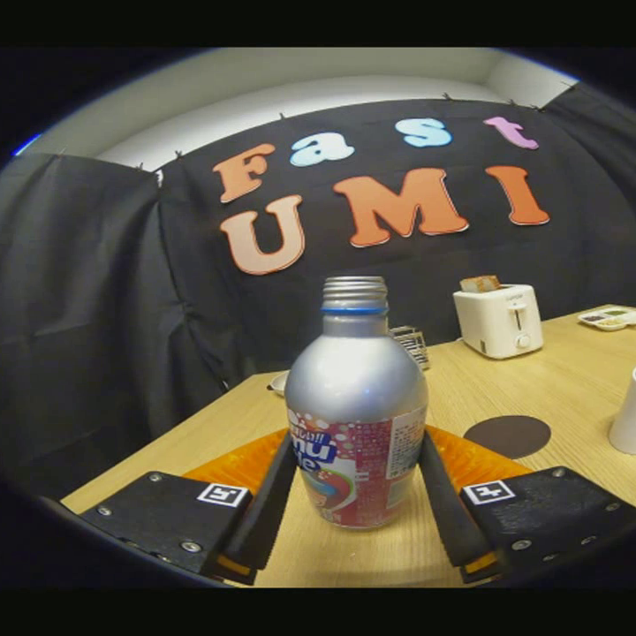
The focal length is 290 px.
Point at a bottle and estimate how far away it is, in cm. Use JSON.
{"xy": [354, 382], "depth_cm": 10.3}
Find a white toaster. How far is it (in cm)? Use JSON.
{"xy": [500, 319], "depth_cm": 45.7}
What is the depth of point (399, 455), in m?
0.110
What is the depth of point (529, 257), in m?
0.685
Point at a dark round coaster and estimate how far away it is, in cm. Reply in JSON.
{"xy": [515, 435], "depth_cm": 25.5}
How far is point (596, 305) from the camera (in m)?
0.657
